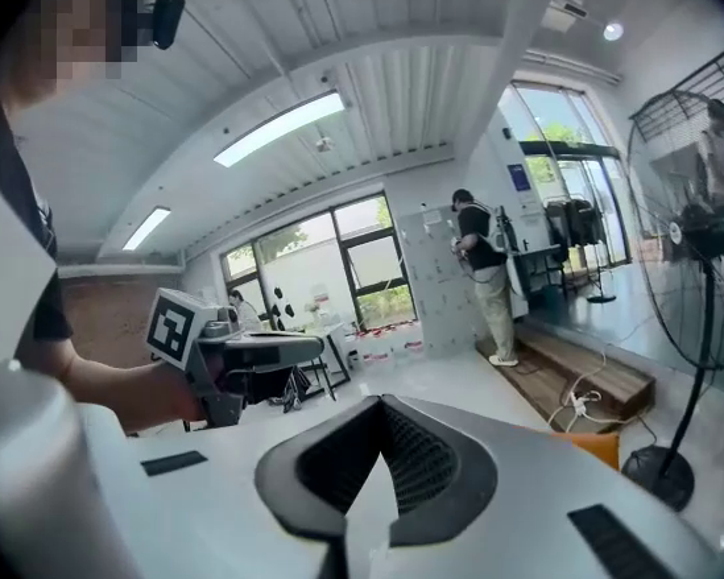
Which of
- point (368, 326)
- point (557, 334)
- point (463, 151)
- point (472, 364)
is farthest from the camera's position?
point (368, 326)

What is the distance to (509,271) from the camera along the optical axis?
4.754ft

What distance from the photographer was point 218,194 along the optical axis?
2.45 meters

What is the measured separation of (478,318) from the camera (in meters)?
2.29

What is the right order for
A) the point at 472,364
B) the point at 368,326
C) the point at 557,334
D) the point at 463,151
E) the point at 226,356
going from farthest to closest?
the point at 368,326 → the point at 463,151 → the point at 472,364 → the point at 557,334 → the point at 226,356

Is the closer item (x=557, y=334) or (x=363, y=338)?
(x=557, y=334)

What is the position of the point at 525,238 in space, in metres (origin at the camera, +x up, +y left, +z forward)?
(0.831, -2.514, 2.467)

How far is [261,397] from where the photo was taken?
0.23 metres

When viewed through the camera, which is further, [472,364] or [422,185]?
[422,185]

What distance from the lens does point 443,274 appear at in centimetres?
235.4

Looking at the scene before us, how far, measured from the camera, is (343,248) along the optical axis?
3383 mm

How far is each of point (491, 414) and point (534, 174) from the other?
3999mm

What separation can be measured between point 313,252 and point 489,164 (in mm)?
3338

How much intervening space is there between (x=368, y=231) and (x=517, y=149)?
2.99 meters

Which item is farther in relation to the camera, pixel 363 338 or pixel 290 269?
pixel 290 269

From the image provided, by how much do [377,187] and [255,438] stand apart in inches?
146.05

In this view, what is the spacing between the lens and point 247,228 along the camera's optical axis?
3367 mm

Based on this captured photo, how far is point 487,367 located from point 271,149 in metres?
3.46

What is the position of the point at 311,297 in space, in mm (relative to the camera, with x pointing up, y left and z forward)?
(-116, 752, 2958)

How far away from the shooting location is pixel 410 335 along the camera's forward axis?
2.62 meters

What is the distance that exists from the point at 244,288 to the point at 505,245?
4361mm

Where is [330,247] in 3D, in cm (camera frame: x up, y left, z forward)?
(73.4, 55.4, 343.2)

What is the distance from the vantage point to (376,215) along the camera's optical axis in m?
3.27
